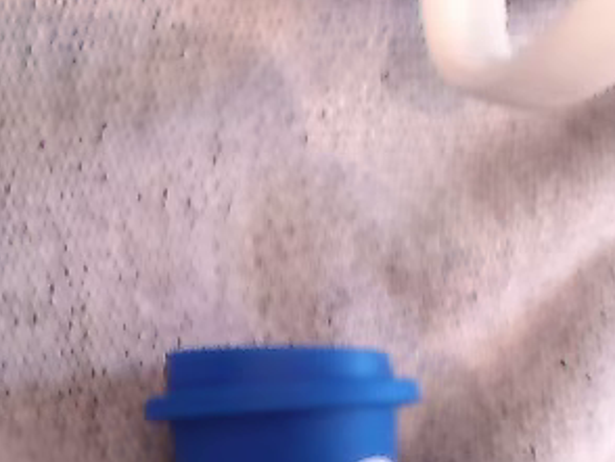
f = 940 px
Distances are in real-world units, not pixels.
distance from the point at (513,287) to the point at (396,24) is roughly 2 inches
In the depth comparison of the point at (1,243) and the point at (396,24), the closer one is the point at (1,243).
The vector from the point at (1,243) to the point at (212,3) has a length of 2 inches.
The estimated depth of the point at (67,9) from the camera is 6 inches.
